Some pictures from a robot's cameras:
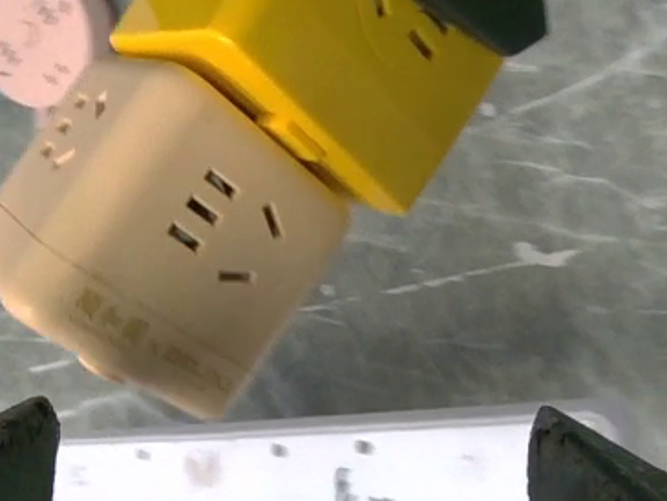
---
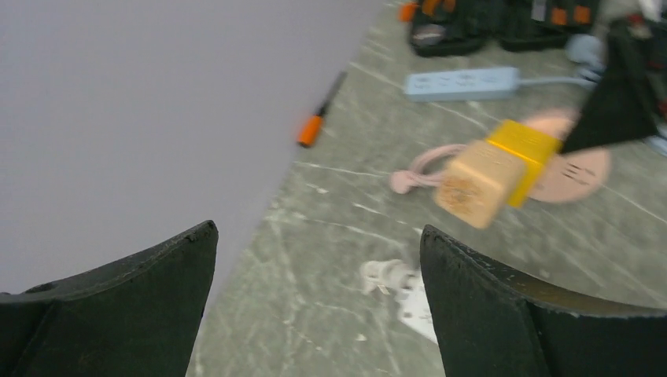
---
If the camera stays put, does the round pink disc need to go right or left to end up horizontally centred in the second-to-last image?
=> right
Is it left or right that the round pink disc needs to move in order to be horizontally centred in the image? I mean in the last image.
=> left
